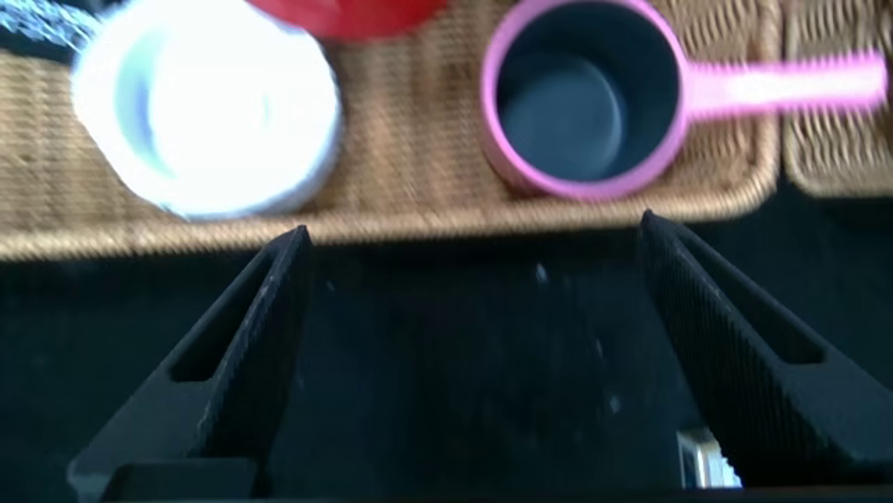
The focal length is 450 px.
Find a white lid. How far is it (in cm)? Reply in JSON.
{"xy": [205, 88], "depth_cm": 18.9}
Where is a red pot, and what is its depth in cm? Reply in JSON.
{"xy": [352, 20], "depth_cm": 18.3}
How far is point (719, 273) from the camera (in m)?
0.10
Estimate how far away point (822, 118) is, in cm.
25.2
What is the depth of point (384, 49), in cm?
23.5
